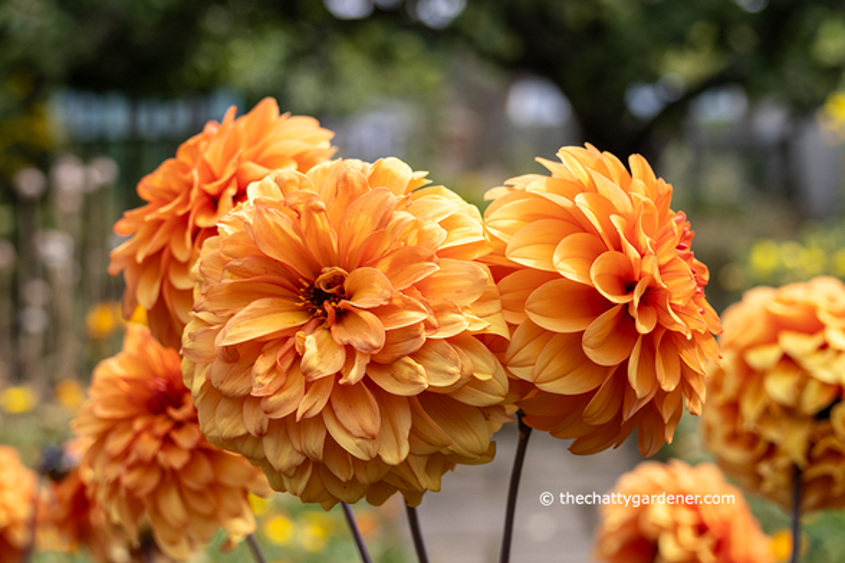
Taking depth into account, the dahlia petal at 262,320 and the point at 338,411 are 3.6 cm apart.
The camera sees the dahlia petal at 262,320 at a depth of 28.4 cm.
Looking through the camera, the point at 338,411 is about 28.0 cm away.
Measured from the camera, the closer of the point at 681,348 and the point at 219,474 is the point at 681,348.
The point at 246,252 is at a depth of 29.0 cm.
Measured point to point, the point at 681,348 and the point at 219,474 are 18.9 cm apart.
